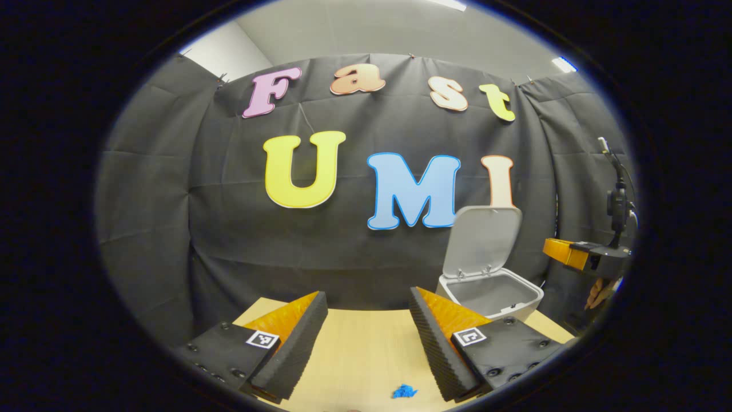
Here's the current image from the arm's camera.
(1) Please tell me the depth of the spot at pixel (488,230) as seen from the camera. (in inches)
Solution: 15.4 inches or so.
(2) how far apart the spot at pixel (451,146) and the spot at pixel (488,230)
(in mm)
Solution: Just about 532 millimetres.
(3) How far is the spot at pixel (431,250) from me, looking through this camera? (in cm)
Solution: Roughly 74.3 centimetres from the viewpoint.
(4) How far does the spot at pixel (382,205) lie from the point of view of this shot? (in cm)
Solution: Its depth is about 73.5 centimetres.
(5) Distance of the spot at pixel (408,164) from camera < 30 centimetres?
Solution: No.
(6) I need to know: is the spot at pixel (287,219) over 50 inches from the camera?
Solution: No.
